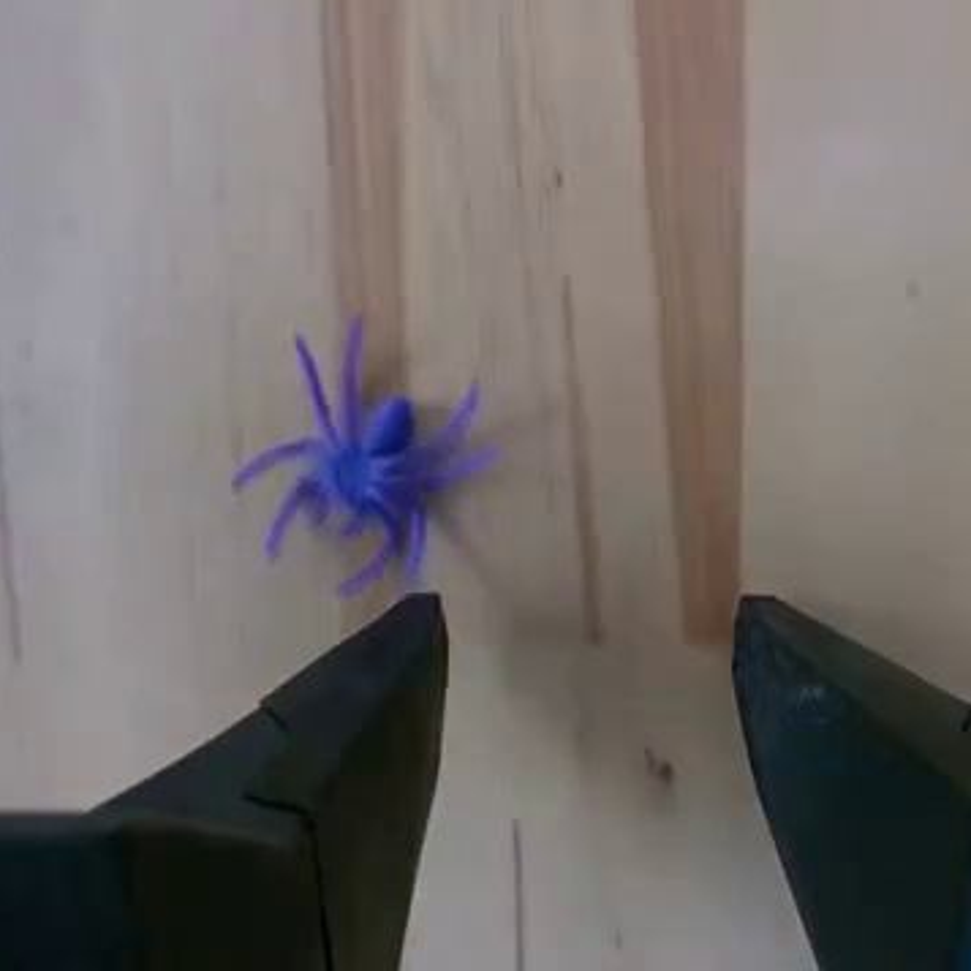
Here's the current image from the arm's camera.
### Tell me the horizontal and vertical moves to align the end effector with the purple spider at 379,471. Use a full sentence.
Lining the jaws up with the purple spider at 379,471 requires a translation of 2.8 cm left and 1.9 cm up.

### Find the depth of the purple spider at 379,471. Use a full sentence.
From where the picture was taken, the purple spider at 379,471 is about 11.1 cm away.

